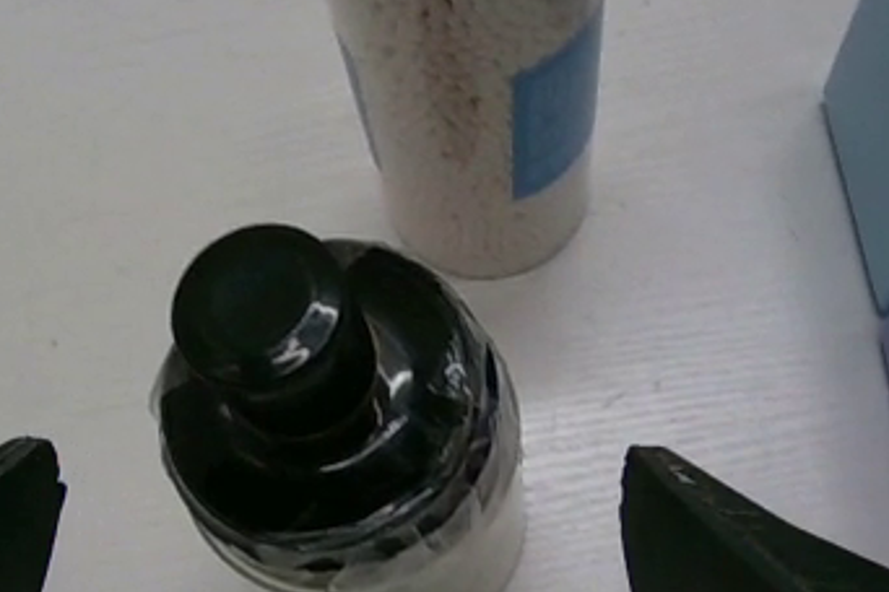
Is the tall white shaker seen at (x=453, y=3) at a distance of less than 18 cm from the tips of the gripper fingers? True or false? true
